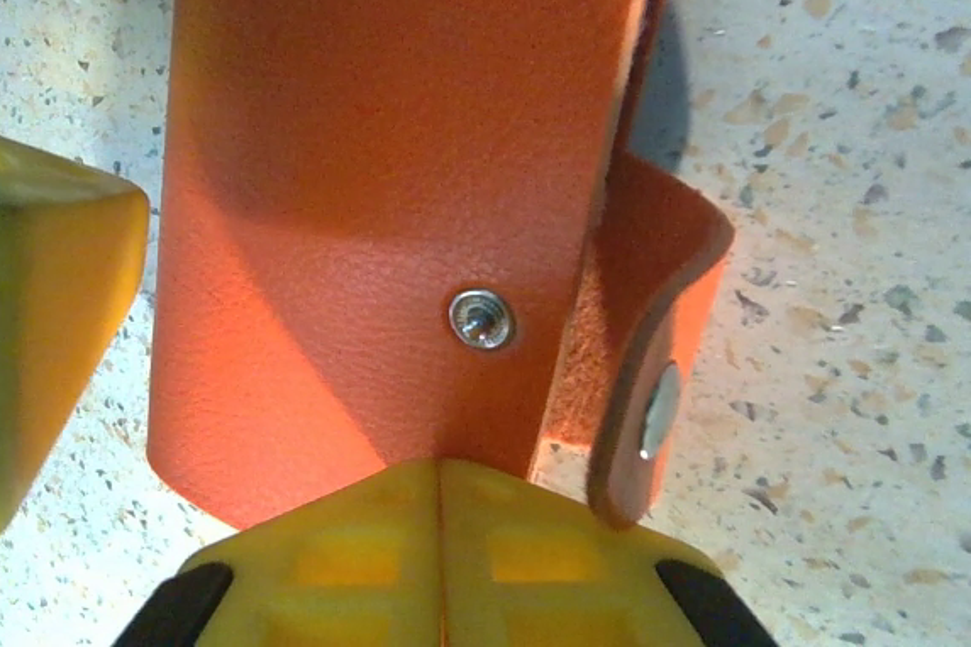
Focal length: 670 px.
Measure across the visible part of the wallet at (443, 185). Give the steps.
Real span ≈ 7.6 cm
Edges: (165, 173), (702, 197)
Span in pixels = √((702 − 165)² + (197 − 173)²) = 538 px
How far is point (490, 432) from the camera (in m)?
0.084
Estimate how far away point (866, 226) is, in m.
0.073
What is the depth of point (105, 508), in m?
0.158
